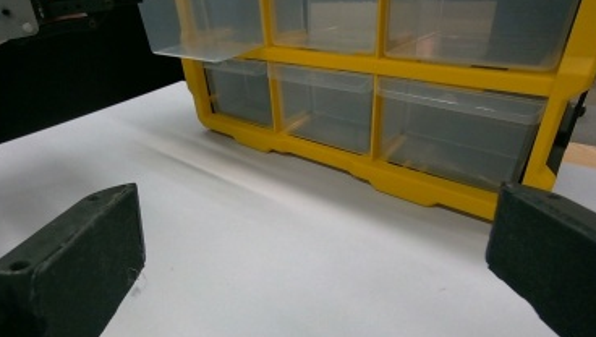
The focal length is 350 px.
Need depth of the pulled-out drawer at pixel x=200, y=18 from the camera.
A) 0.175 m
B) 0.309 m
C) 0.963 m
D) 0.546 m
B)

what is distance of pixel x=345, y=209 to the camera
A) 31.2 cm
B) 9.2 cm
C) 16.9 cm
A)

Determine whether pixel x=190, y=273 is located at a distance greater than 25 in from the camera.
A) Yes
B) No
B)

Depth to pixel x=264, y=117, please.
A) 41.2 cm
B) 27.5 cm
A)

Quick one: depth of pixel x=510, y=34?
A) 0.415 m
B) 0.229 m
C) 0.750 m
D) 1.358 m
B)

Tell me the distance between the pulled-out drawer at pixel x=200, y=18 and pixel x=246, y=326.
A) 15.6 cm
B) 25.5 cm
B)

